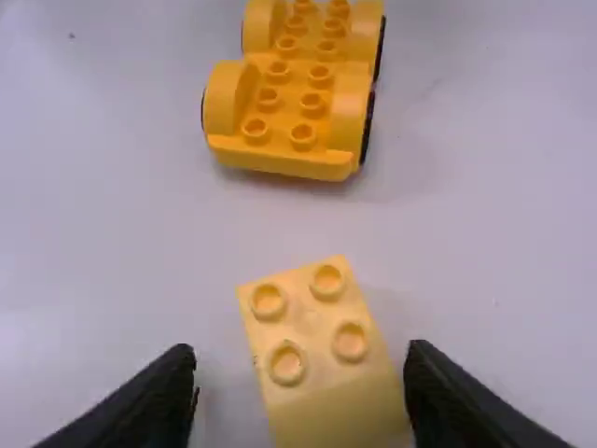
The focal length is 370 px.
fingertip-to-block at (328,377) distance: 0.5 in
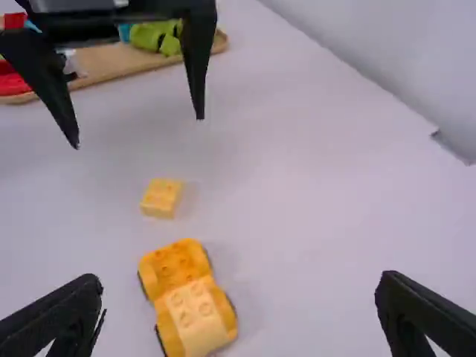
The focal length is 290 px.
fingertip-to-block at (162,195) distance: 8.8 in
